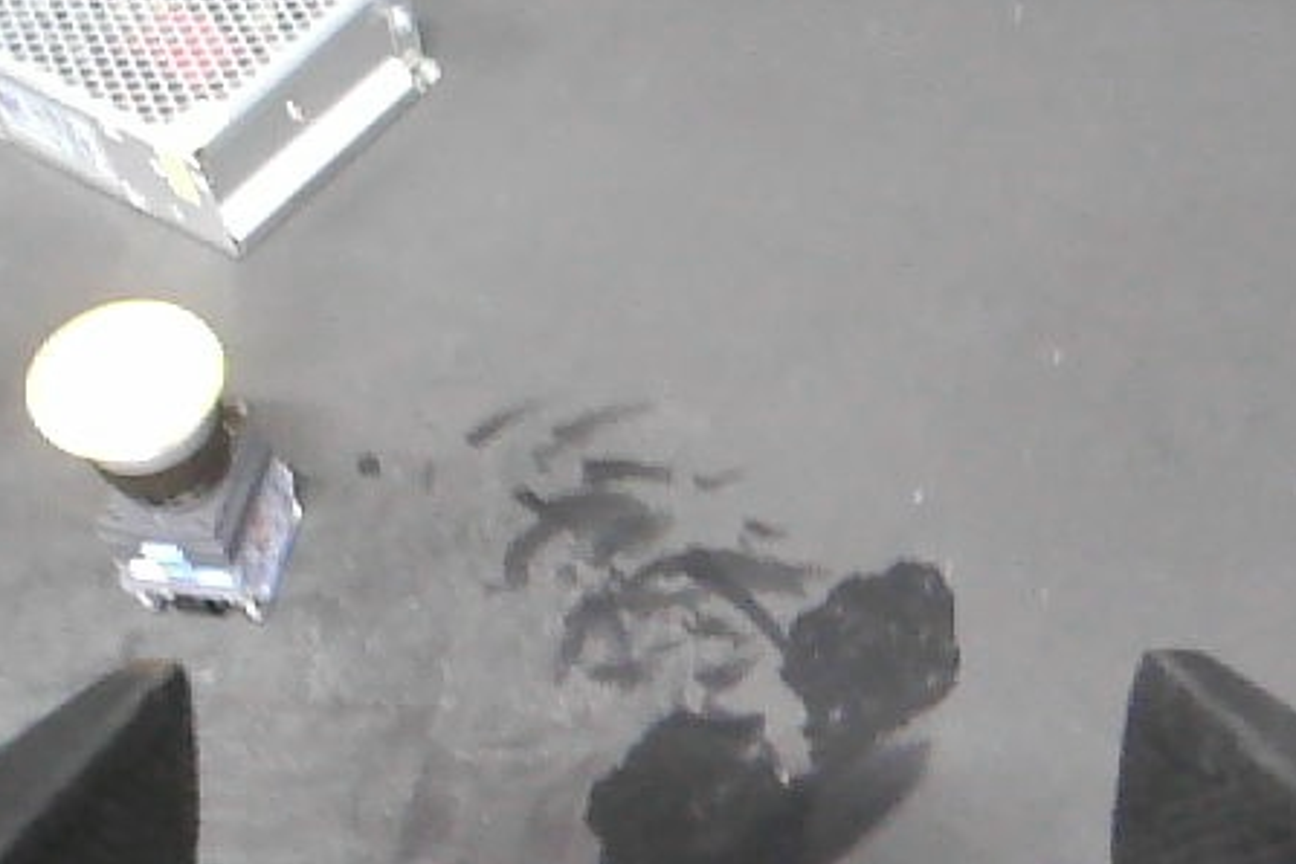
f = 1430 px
Question: In the real world, how wide is the yellow cap @ (126, 384)?
Options: 10 mm | 41 mm | 26 mm | 16 mm
Answer: 41 mm

